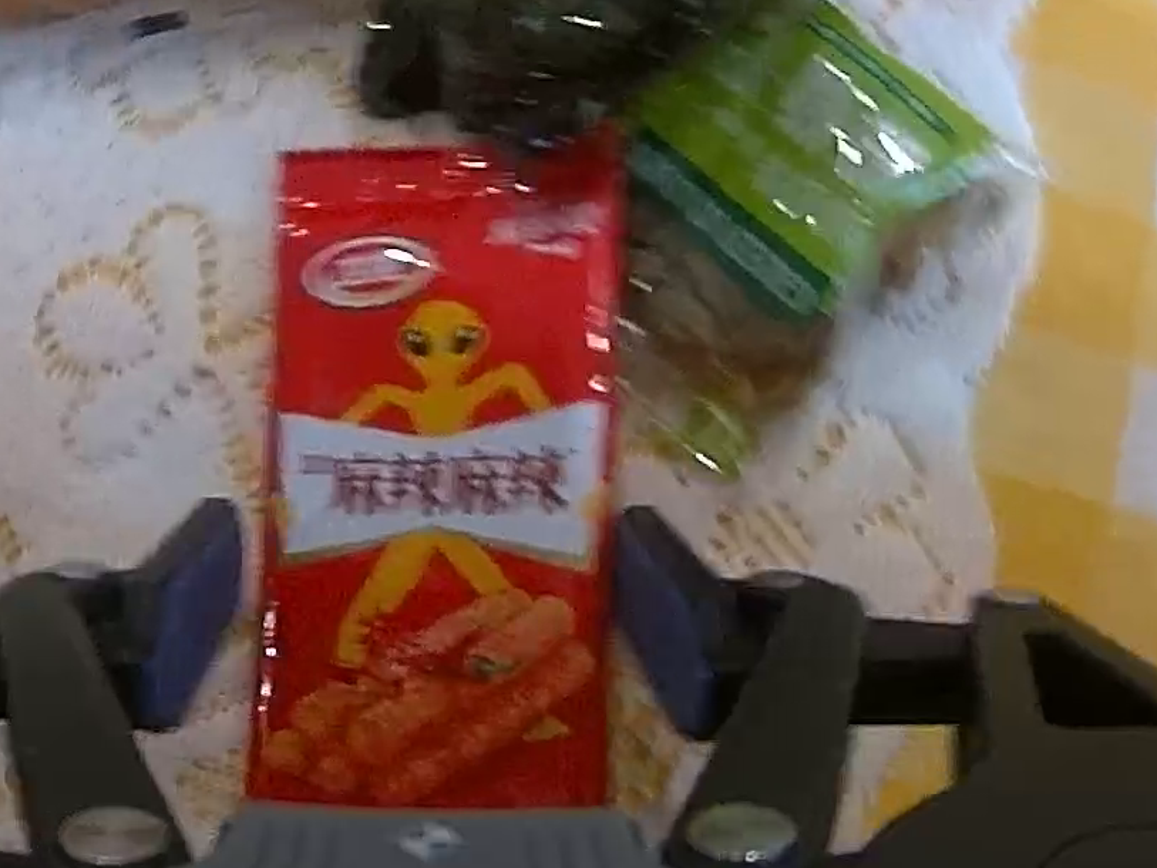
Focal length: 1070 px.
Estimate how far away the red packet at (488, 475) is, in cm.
17.3
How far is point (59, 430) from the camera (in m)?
0.189
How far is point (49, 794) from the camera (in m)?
0.060
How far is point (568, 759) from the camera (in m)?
0.146
